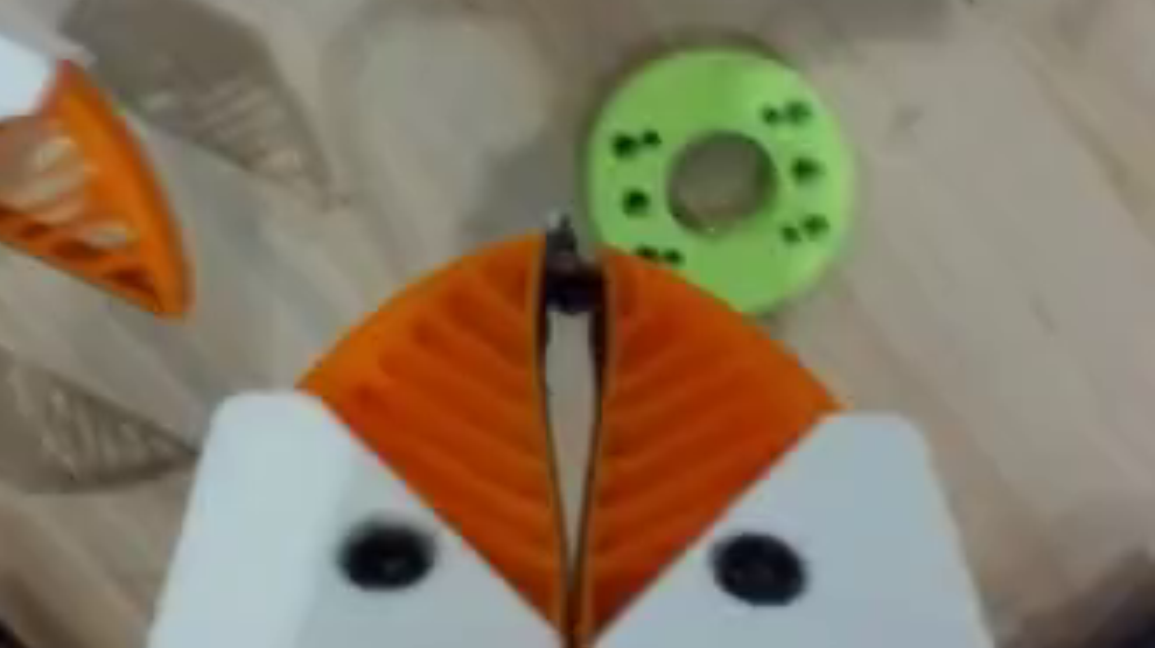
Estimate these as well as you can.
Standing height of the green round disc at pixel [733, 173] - 2.1 cm
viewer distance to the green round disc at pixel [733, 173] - 43.5 cm
